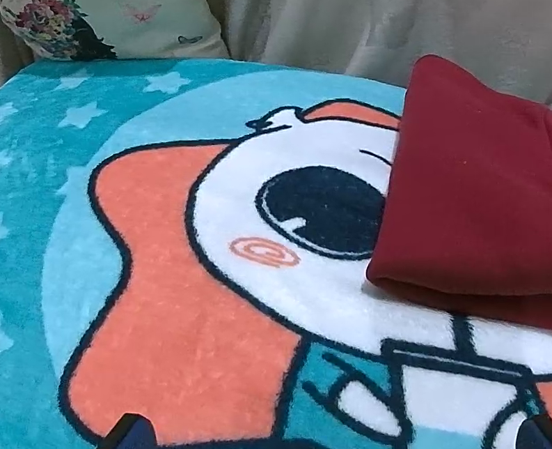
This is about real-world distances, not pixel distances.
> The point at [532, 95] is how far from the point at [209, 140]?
approximately 39.1 cm
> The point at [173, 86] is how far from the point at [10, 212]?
approximately 22.8 cm
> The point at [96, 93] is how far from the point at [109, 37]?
approximately 7.9 cm
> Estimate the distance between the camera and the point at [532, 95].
approximately 45.2 cm
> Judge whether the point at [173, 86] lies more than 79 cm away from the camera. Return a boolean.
false
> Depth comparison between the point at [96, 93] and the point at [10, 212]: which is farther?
the point at [96, 93]
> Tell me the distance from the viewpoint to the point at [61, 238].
approximately 31.4 cm
